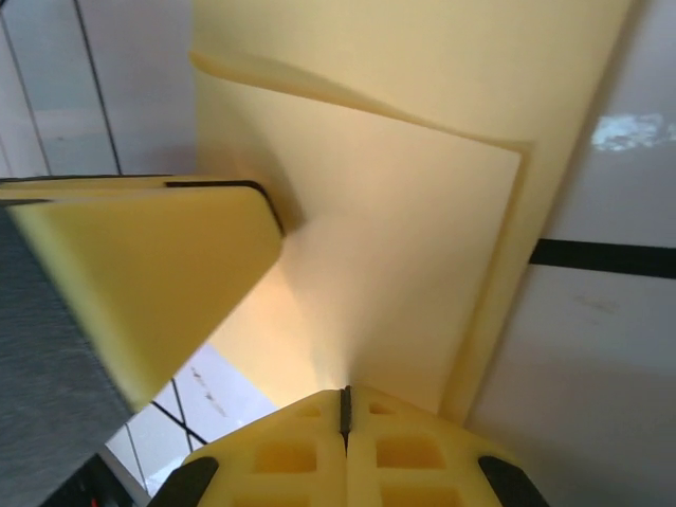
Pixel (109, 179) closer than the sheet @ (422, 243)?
No.

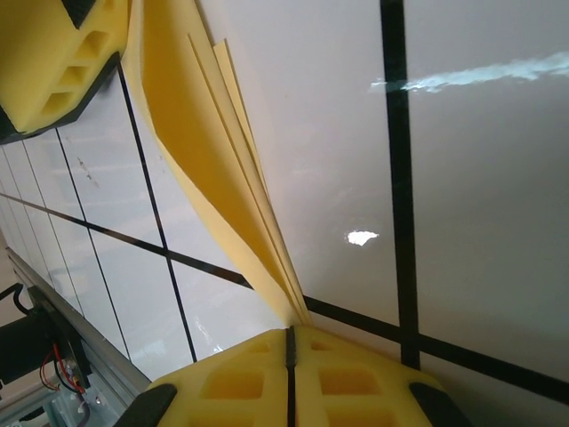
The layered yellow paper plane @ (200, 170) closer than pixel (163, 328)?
Yes.

